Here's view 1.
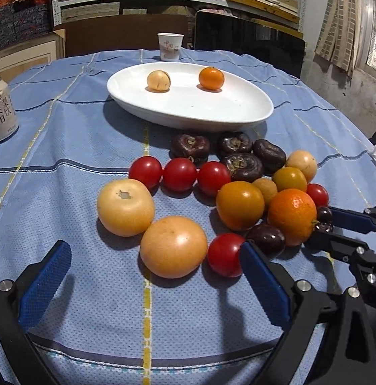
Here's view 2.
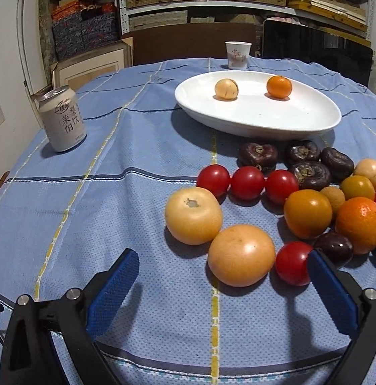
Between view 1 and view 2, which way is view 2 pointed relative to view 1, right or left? left
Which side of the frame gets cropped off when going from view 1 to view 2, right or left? right
